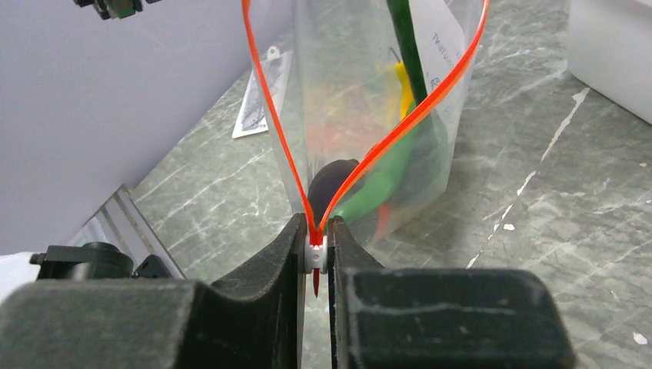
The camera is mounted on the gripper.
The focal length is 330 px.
Prompt: please estimate depth for the spot at (622,88)
Give it in m. Number only.
Response: 0.290

Prompt: What's the straight distance from the spot at (18,246) over to the spot at (274,314) (m)? Number only.
Response: 0.634

Prompt: Which of the spot at (244,194) and the spot at (274,314) is the camera farther from?
Response: spot at (244,194)

Prompt: Is it the case that the spot at (18,246) lies farther from the camera than the spot at (467,260)?
Response: yep

Prompt: Is the spot at (104,134) at a shallower depth than the spot at (486,137)?
Response: nope

Prompt: Length of the straight line joining the spot at (104,134) and the spot at (244,194) (m)? Number only.
Response: 0.259

